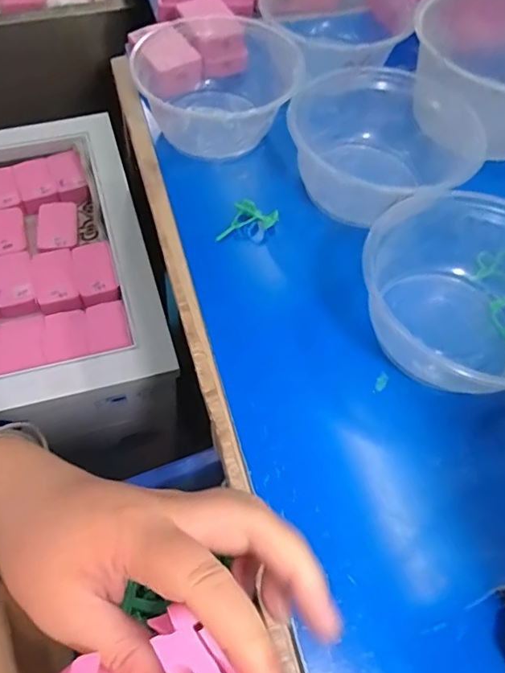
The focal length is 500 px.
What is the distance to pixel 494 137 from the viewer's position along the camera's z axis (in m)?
0.407

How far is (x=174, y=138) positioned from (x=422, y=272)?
0.234 metres

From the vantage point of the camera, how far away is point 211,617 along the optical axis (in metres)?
0.162

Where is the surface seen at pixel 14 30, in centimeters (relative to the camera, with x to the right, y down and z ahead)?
(-33.8, -43.1, 65.8)

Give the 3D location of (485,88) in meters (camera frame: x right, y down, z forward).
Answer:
(0.160, -0.175, 0.376)

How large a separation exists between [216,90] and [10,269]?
297 mm

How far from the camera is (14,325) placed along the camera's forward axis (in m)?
0.529

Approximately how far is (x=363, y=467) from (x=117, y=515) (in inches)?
6.42

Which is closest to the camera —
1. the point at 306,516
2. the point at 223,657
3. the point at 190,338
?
the point at 223,657

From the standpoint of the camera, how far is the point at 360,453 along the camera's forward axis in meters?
0.309

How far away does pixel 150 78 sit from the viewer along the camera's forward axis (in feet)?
1.340

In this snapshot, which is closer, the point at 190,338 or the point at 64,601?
the point at 64,601

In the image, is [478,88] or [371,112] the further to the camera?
[371,112]

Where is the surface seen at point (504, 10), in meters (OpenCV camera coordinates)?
(0.219, -0.291, 0.475)

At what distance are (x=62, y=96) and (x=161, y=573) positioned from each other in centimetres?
83.5

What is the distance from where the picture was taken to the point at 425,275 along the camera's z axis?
37.4cm

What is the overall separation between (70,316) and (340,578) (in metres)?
0.393

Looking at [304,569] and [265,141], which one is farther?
[265,141]

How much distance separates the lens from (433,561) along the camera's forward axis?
285mm

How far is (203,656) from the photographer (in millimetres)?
163

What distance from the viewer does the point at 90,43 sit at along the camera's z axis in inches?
28.65

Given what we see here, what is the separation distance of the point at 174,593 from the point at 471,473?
0.691ft

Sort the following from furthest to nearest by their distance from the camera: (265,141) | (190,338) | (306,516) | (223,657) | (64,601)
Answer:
(265,141) > (190,338) > (306,516) > (64,601) > (223,657)
